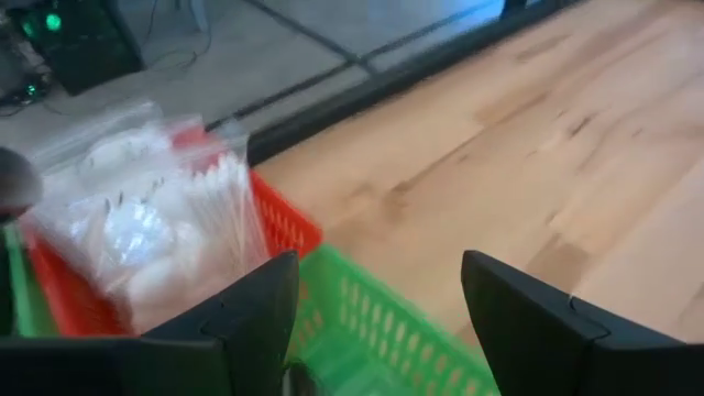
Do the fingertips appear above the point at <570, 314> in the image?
Yes.
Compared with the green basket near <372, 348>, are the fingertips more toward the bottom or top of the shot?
Top.
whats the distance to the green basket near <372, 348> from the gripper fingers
Approximately 91 mm.
